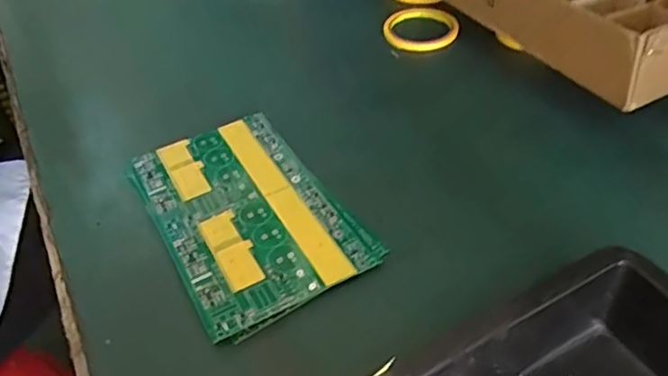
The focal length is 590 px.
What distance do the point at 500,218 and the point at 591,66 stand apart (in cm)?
16.6

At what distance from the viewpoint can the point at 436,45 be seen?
738mm

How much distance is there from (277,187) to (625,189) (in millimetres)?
312

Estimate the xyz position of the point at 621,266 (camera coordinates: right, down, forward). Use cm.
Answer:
(18.7, 5.1, 38.7)

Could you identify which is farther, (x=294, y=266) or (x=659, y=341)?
(x=294, y=266)

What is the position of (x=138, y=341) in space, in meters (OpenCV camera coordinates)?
(-0.149, 0.117, 0.452)

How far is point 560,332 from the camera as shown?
417 millimetres

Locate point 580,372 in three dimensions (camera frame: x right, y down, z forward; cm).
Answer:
(16.8, 12.6, 40.5)

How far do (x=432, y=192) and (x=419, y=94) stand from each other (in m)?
0.130

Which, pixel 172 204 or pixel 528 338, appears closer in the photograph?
pixel 528 338

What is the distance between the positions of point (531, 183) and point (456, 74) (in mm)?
179

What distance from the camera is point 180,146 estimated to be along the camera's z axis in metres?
0.611

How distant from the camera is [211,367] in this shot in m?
0.438

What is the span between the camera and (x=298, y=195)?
55.3 cm

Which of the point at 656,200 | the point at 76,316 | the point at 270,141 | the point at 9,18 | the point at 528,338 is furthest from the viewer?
the point at 9,18

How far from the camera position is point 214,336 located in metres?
0.443

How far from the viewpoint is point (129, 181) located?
0.579 metres

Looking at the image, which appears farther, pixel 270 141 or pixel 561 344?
pixel 270 141

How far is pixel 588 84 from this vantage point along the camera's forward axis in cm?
54.9

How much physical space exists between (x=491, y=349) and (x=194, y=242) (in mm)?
259

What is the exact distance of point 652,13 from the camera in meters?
0.520

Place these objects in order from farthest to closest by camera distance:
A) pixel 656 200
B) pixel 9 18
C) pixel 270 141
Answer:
pixel 9 18
pixel 270 141
pixel 656 200

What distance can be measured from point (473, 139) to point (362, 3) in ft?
1.832
